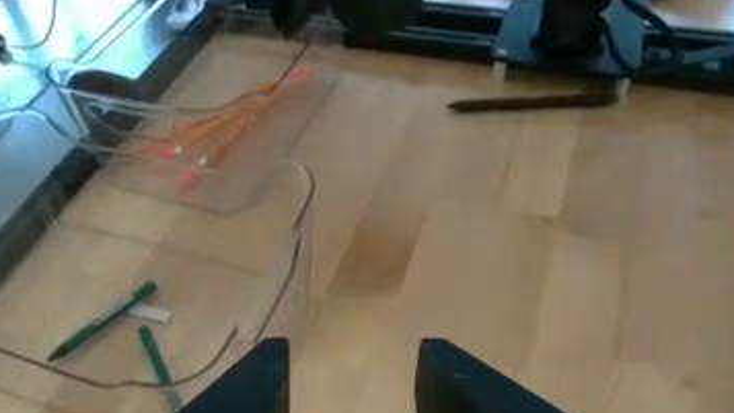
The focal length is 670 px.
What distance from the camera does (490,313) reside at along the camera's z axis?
452 millimetres

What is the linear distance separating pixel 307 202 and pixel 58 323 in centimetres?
21.0

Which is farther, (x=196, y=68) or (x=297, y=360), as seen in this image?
(x=196, y=68)

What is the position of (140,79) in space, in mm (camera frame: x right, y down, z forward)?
(-217, -122, 629)

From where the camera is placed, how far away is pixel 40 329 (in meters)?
0.444

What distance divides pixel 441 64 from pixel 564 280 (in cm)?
28.1

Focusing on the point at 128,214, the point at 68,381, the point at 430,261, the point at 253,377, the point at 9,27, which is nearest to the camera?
the point at 253,377

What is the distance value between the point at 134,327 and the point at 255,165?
0.183 m

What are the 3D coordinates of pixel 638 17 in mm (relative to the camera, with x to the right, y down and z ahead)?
(253, -177, 673)

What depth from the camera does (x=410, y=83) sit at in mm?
651

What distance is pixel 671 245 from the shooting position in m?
0.494

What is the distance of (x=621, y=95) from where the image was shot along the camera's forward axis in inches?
24.37

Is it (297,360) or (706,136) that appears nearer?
(297,360)

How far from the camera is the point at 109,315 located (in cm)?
44.9

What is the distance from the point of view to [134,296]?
1.520 ft

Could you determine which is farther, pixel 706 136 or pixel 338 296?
pixel 706 136

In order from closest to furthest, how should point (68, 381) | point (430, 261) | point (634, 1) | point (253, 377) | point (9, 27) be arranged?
point (253, 377) → point (68, 381) → point (430, 261) → point (634, 1) → point (9, 27)

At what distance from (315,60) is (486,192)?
244 millimetres

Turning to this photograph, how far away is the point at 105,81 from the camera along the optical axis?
2.029 feet

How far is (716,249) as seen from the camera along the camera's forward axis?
49.0 cm

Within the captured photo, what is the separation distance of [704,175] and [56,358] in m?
0.500

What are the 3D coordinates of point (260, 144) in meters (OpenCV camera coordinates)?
(-0.096, -0.054, 0.589)

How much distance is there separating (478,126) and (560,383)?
0.258m
